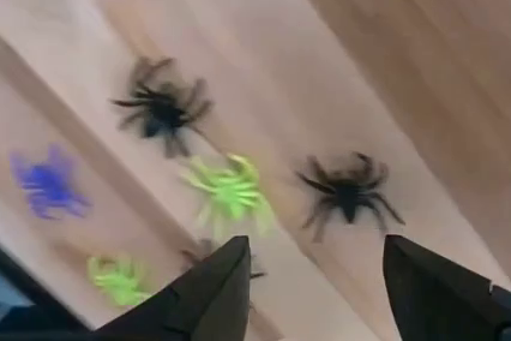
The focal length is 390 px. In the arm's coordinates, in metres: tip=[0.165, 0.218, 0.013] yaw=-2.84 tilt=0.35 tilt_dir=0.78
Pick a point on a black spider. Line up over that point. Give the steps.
Black spider: pixel (347, 190)
Going straight down, the gripper lands at: (340, 208)
Gap right in the picture ≈ 0.002 m
Gap up in the picture ≈ 0.007 m
Picture right, in the arm's axes = (cos(yaw), sin(yaw)) = (cos(-2.84), sin(-2.84)) = (-0.955, -0.297)
Picture up, in the arm's axes = (-sin(yaw), cos(yaw)) = (0.297, -0.955)
Move = gap right * picture right + gap up * picture up = 0.002 * (-0.955, -0.297) + 0.007 * (0.297, -0.955) = (0.000, -0.007) m
Target = tip + move = (0.165, 0.218) + (0.000, -0.007) = (0.165, 0.211) m
Distance to move = sqrt(0.000^2 + (-0.007)^2) = 0.007 m
Lined up already (within 0.02 m)? 0.007 < 0.02, so yes
